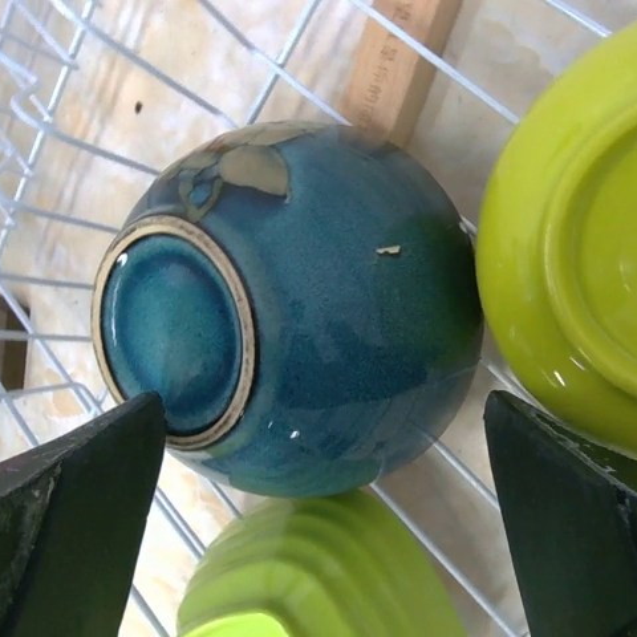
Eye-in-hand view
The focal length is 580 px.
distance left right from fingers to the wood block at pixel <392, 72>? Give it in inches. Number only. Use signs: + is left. -0.9
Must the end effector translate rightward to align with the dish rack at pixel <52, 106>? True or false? false
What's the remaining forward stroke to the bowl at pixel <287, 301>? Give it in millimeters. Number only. 8
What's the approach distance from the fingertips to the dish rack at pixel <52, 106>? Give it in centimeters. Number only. 21.1
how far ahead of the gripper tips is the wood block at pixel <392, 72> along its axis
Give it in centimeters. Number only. 10.8
